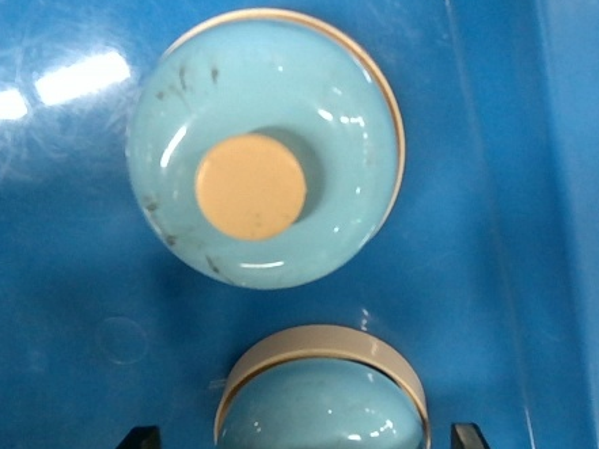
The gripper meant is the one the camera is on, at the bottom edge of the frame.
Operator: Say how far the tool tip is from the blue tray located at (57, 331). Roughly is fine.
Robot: 8 cm.
